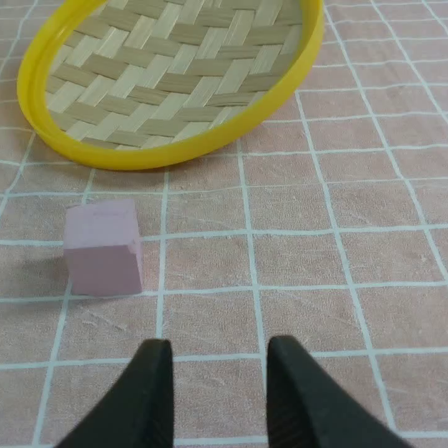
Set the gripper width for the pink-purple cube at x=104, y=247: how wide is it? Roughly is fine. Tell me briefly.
My estimate is 0.04 meters.
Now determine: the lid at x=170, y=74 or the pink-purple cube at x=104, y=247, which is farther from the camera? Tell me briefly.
It would be the lid.
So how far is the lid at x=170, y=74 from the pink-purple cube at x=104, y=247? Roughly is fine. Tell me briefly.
Best guess: 0.20 meters.
